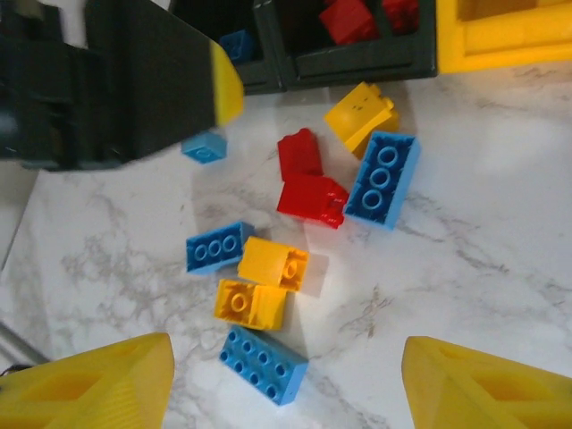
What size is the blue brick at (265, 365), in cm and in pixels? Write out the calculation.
Real size ~ 6.4 cm
Edge pixels: (226, 341), (299, 386)
Size in pixels = sqrt((299 - 226)**2 + (386 - 341)**2) = 86 px
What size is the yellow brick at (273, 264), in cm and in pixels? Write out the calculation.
Real size ~ 5.0 cm
Edge pixels: (243, 256), (305, 273)
Size in pixels = sqrt((305 - 243)**2 + (273 - 256)**2) = 64 px
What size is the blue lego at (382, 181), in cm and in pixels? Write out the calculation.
Real size ~ 6.4 cm
Edge pixels: (368, 222), (400, 134)
Size in pixels = sqrt((400 - 368)**2 + (222 - 134)**2) = 94 px
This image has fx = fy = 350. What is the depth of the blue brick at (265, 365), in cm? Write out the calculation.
Depth = focal length * real size / size in pixels = 350 * 6.4 / 86 = 26.0 cm
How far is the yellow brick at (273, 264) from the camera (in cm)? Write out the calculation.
Depth = focal length * real size / size in pixels = 350 * 5.0 / 64 = 27.3 cm
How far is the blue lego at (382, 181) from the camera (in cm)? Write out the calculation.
Depth = focal length * real size / size in pixels = 350 * 6.4 / 94 = 23.8 cm
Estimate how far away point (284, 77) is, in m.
0.287
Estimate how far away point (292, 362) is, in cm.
24.1
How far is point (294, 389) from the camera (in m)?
0.247
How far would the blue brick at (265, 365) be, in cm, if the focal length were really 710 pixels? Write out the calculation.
Depth = focal length * real size / size in pixels = 710 * 6.4 / 86 = 52.8 cm
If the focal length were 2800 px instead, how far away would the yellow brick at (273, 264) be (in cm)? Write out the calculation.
Depth = focal length * real size / size in pixels = 2800 * 5.0 / 64 = 218.8 cm
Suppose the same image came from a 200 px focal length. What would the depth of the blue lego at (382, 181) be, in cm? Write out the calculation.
Depth = focal length * real size / size in pixels = 200 * 6.4 / 94 = 13.6 cm
